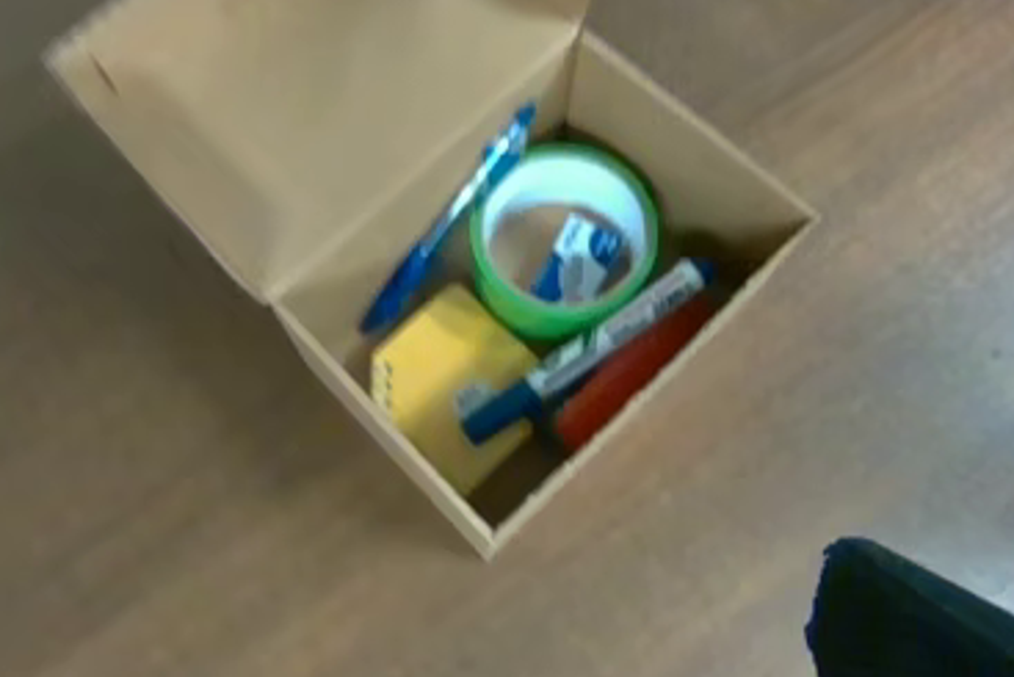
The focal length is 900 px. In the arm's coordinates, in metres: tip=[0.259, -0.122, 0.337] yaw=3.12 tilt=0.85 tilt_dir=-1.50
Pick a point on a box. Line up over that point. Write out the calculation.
Box: at (305, 70)
Going straight down, the gripper lands at: (460, 623)
Gap right in the image ≈ -0.064 m
Gap up in the image ≈ 0.237 m
Image right, in the arm's axes = (cos(yaw), sin(yaw)) = (cos(3.12), sin(3.12)) = (-1.000, 0.022)
Image up, in the arm's axes = (-sin(yaw), cos(yaw)) = (-0.022, -1.000)
Move = gap right × image right + gap up × image up = -0.064 × (-1.000, 0.022) + 0.237 × (-0.022, -1.000) = (0.059, -0.238) m
Target = tip + move = (0.259, -0.122) + (0.059, -0.238) = (0.318, -0.360) m
Length of the move = √(0.059² + (-0.238)²) = 0.245 m
Lined up to begin with (within 0.02 m)? 0.245 ≥ 0.02, so no
